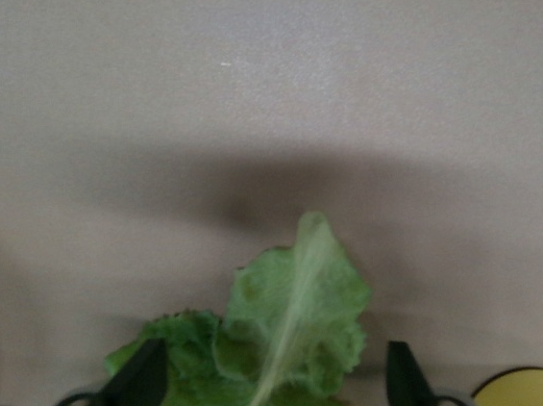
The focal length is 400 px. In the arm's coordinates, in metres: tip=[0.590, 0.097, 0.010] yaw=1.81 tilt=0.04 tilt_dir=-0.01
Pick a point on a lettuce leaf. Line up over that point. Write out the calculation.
Lettuce leaf: at (256, 374)
Going straight down, the gripper lands at: (280, 353)
Gap right in the image ≈ -0.010 m
Gap up in the image ≈ -0.008 m
Image right, in the arm's axes = (cos(yaw), sin(yaw)) = (cos(1.81), sin(1.81)) = (-0.237, 0.972)
Image up, in the arm's axes = (-sin(yaw), cos(yaw)) = (-0.972, -0.237)
Move = gap right × image right + gap up × image up = -0.010 × (-0.237, 0.972) + (-0.008) × (-0.972, -0.237) = (0.010, -0.008) m
Goal = tip + move = (0.590, 0.097) + (0.010, -0.008) = (0.600, 0.089) m
Distance to move = √(0.010² + (-0.008)²) = 0.013 m
Lined up before the move (within 0.02 m)? 0.013 < 0.02, so yes
